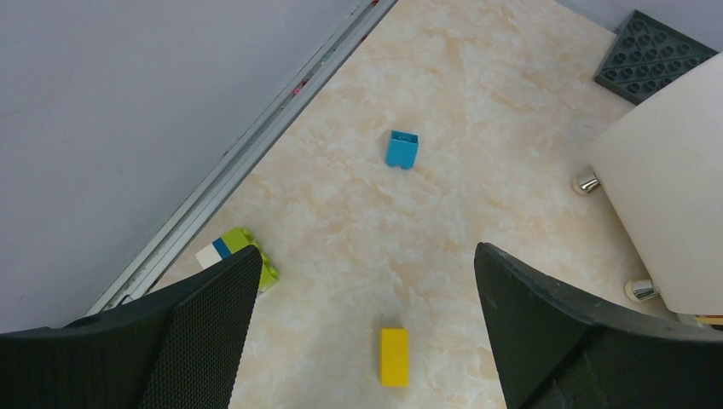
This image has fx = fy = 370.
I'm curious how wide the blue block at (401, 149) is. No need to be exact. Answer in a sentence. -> I'd say 3 cm.
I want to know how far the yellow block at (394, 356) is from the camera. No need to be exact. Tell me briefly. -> About 34 cm.
